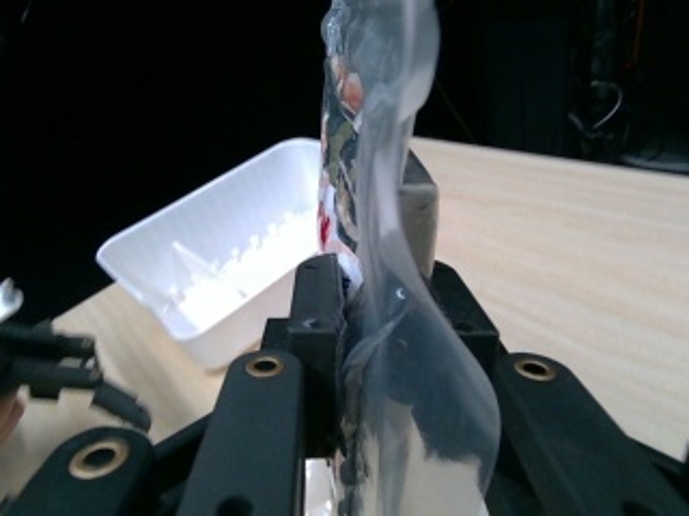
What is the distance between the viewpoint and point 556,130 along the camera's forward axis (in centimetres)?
133.6

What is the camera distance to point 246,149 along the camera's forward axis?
1.23 m

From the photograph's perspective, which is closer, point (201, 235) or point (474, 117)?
point (201, 235)

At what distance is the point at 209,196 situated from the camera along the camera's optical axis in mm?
472

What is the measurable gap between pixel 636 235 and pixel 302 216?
1.080ft

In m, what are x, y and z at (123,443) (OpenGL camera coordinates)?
(-0.028, -0.024, -0.058)

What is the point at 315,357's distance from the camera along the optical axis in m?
0.08

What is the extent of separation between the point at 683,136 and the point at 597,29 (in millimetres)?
454

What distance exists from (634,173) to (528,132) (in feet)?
3.31

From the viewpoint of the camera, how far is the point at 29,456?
0.36m

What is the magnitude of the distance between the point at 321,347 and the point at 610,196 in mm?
449

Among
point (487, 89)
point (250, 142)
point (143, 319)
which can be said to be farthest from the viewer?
point (487, 89)

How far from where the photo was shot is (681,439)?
0.26 m

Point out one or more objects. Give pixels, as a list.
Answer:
- bag (384,216)
- white tray (214,259)

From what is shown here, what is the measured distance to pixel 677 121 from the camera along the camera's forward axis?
60.80 inches

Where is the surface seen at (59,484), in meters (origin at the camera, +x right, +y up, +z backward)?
(-0.032, -0.026, -0.051)

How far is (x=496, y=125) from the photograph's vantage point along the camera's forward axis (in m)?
1.46

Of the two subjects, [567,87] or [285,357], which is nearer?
[285,357]
